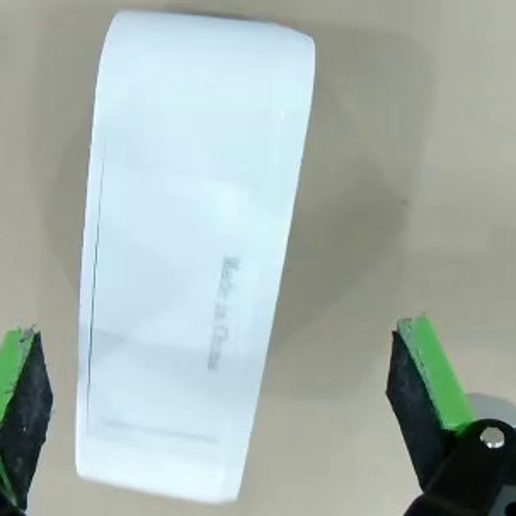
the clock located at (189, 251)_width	0.045 meters
